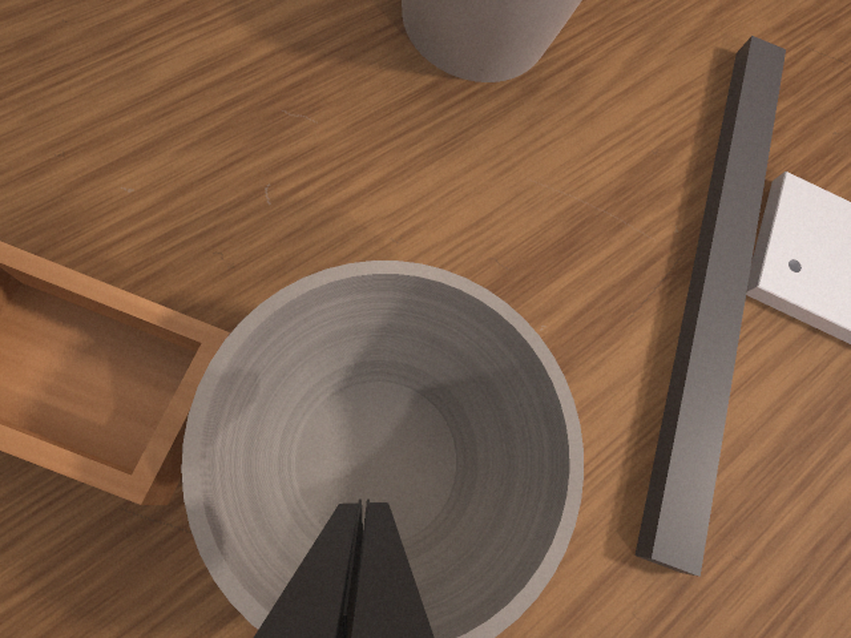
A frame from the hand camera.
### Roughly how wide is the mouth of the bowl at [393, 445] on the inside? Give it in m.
0.100

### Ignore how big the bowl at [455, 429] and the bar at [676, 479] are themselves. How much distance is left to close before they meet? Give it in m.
0.058

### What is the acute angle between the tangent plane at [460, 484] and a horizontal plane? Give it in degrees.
60

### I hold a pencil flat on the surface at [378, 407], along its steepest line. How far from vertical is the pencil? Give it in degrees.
90

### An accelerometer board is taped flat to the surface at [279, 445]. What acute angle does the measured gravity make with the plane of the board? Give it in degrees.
28

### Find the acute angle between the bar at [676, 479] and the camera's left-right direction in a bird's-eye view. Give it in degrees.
71

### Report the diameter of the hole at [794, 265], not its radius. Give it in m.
0.006

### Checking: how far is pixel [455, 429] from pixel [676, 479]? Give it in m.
0.083

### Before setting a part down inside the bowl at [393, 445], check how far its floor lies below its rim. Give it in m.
0.053

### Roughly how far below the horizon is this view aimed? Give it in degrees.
70

